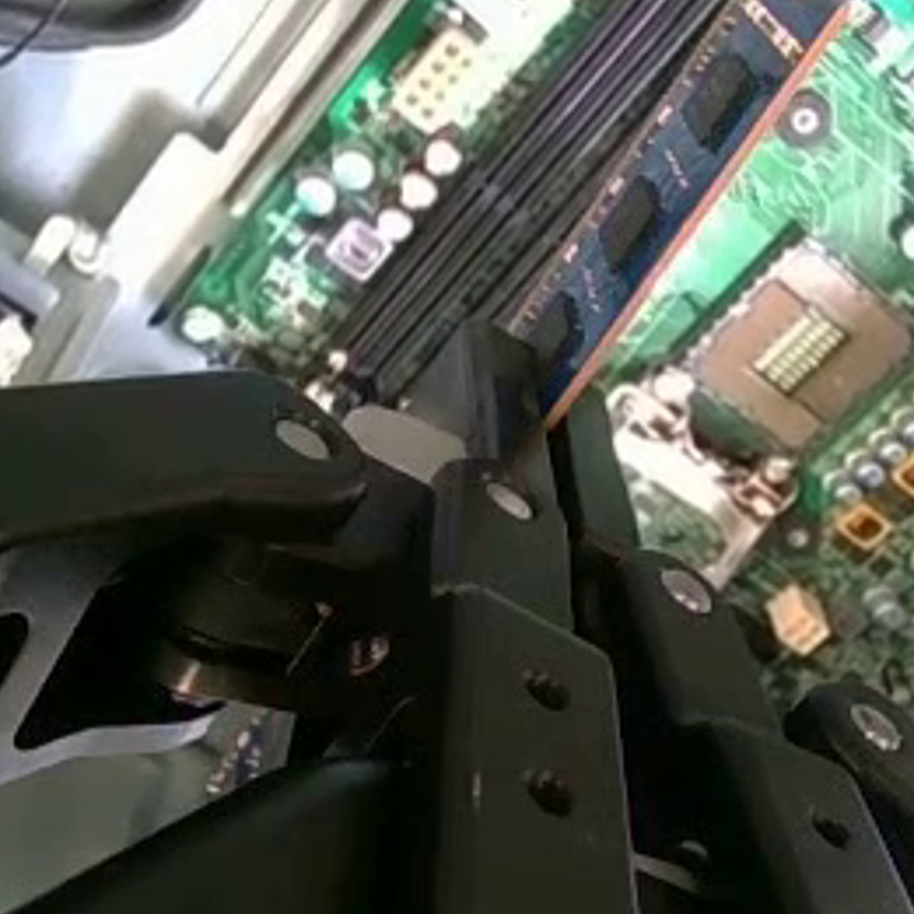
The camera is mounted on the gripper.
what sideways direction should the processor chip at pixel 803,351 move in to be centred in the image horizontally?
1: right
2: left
2
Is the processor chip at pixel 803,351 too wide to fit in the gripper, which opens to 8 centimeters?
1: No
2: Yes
1
